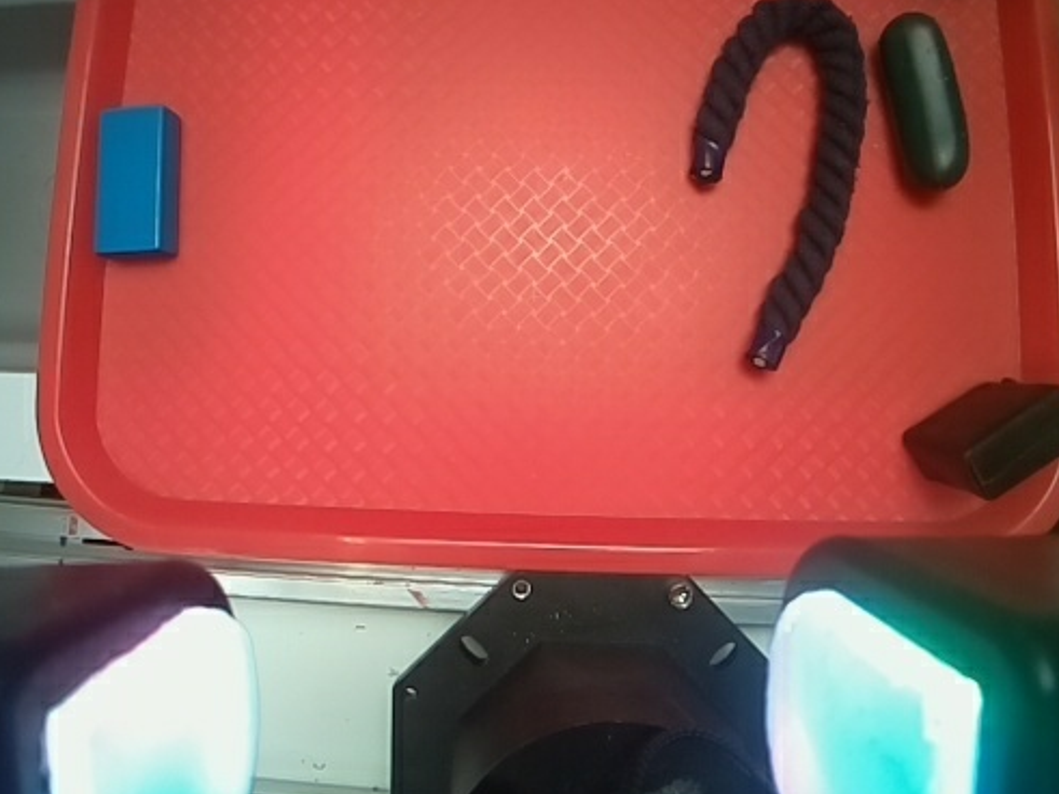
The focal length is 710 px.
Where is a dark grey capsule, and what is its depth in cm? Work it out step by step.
Location: (924, 96)
Endpoints: (888, 111), (961, 92)
Size in pixels = √((961 − 888)² + (111 − 92)²) = 75 px
Real size ≈ 2.9 cm
Depth = focal length × real size ÷ size in pixels = 710 × 2.9 ÷ 75 = 27.5 cm
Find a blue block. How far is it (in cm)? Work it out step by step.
Location: (136, 178)
Endpoints: (98, 181), (177, 181)
Size in pixels = 177 − 98 = 79 px
Real size ≈ 3.3 cm
Depth = focal length × real size ÷ size in pixels = 710 × 3.3 ÷ 79 = 29.7 cm
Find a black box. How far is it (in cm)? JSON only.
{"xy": [993, 439], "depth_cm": 23.5}
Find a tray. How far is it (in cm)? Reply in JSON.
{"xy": [482, 471], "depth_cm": 28.3}
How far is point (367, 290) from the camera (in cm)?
29.1
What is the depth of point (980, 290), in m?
0.285
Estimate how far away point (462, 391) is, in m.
0.286
